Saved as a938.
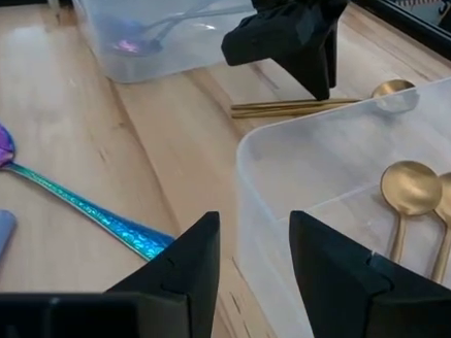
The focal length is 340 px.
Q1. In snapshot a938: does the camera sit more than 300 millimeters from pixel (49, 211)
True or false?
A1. false

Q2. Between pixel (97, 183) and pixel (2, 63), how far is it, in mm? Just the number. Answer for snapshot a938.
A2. 188

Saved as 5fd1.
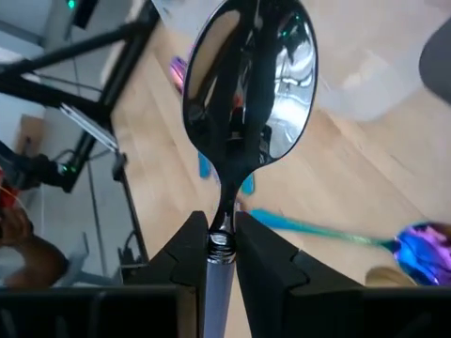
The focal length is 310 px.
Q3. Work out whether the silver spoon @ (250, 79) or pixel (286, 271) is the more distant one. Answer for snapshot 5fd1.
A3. silver spoon @ (250, 79)

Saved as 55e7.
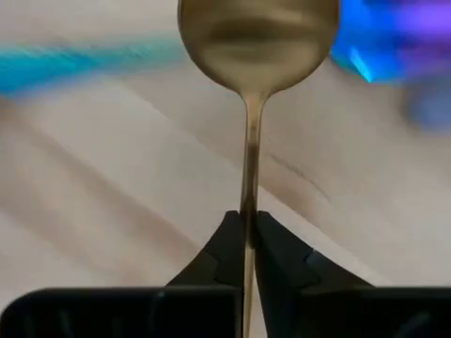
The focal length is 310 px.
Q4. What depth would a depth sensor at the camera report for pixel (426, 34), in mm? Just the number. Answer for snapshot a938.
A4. 421

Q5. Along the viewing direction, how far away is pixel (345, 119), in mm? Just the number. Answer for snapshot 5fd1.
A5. 281

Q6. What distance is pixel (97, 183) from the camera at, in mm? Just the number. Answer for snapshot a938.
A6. 230

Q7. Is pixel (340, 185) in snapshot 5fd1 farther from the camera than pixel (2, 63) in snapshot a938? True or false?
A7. false

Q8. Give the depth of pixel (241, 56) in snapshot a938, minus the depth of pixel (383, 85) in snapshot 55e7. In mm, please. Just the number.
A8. 109

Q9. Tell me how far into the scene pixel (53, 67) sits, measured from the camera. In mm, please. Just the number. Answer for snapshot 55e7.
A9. 125

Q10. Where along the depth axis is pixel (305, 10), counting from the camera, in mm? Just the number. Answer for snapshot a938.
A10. 226

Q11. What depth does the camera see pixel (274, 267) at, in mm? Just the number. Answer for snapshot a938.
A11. 198

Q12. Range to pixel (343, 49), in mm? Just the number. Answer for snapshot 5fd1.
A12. 295

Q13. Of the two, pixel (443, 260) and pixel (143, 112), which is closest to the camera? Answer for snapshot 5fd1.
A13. pixel (443, 260)

